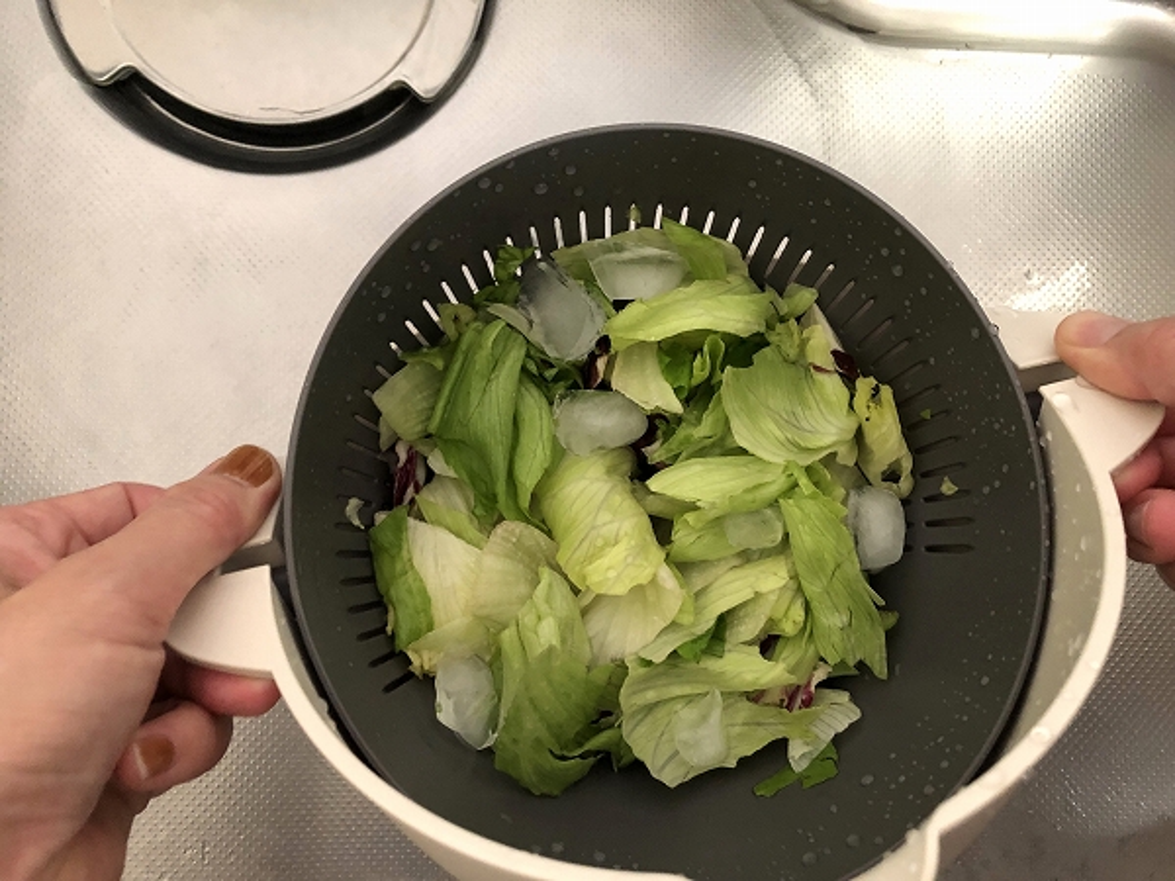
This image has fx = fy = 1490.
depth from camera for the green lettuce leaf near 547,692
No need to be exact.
~42 centimetres.
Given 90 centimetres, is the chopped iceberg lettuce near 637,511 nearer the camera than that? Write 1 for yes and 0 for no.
1
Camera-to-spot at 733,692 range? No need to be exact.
~44 centimetres.
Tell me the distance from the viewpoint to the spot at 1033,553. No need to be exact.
~40 centimetres.
